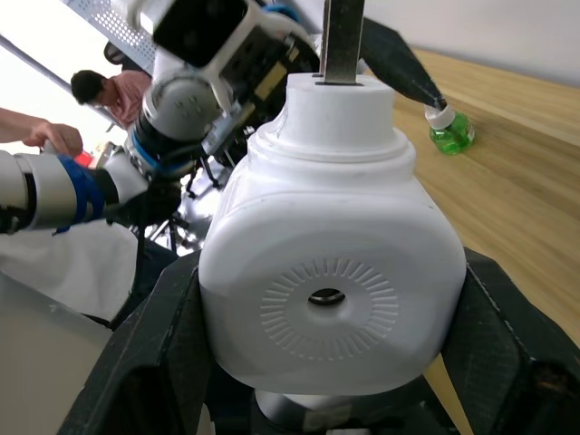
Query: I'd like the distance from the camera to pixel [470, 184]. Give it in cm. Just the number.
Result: 38.0
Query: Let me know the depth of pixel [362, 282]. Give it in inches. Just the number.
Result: 2.9
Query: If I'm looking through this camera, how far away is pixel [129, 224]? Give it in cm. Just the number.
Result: 37.2
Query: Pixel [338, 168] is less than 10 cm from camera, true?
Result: Yes
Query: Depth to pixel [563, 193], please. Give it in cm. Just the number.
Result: 31.0
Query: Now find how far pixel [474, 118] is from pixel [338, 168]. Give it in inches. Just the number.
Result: 16.9
